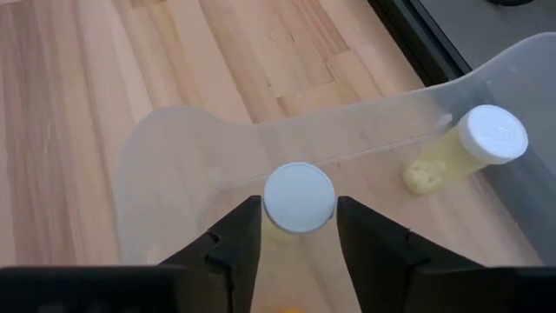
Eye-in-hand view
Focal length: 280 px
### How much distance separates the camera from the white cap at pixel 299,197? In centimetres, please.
Around 10 cm.

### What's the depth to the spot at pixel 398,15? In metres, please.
Around 0.21 m.

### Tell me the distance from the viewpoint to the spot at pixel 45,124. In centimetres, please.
Around 18 cm.

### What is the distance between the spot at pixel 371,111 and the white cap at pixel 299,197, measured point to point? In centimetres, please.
Around 12 cm.

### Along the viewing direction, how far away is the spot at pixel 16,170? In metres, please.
Around 0.16 m.

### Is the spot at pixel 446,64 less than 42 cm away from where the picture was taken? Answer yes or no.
Yes.

